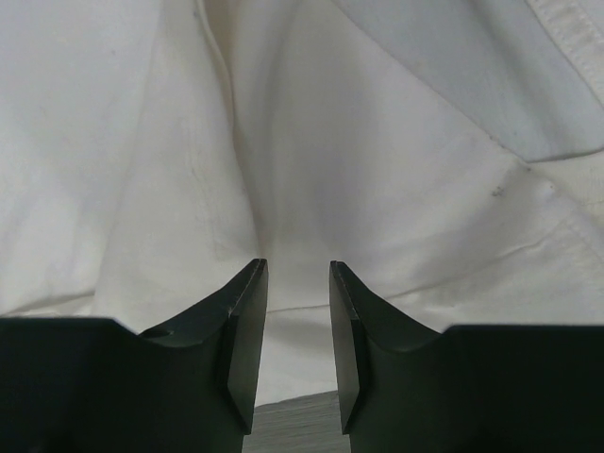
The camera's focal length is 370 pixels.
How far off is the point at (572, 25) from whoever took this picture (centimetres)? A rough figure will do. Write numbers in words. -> eleven centimetres
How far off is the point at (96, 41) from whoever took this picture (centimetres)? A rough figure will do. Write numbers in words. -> fourteen centimetres
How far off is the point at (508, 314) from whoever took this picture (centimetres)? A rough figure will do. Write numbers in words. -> sixteen centimetres
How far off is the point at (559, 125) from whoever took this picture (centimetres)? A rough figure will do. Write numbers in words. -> thirteen centimetres
